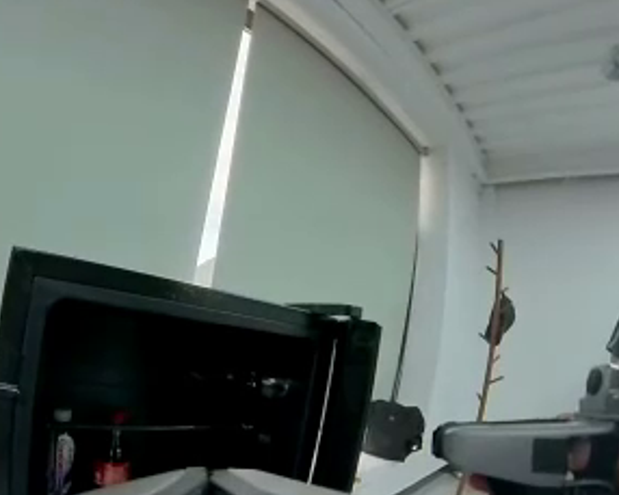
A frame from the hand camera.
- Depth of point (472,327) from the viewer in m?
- 2.95 m
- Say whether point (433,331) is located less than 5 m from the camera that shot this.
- Yep
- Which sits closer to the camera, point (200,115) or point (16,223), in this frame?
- Point (16,223)
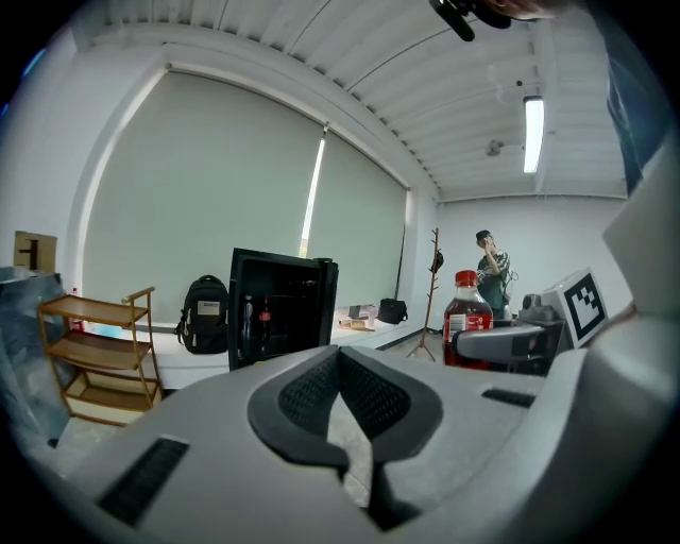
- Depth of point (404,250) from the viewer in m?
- 2.62 m
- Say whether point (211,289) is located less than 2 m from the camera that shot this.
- Yep
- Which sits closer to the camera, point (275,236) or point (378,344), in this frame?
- Point (275,236)
